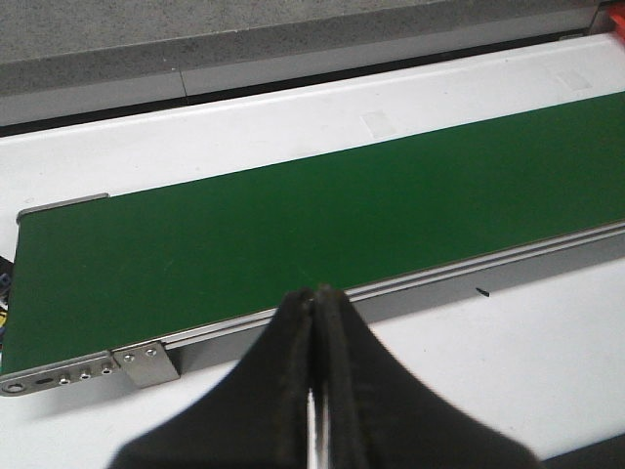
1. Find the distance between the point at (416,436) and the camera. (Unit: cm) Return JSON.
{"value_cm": 6.2}
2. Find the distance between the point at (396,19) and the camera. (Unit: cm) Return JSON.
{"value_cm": 59.4}
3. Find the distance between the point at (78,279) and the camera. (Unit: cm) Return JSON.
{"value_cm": 38.0}
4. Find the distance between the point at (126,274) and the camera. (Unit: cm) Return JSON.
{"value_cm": 38.4}
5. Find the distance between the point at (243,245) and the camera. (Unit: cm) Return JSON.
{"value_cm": 40.0}
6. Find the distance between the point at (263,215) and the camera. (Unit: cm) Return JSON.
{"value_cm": 41.9}
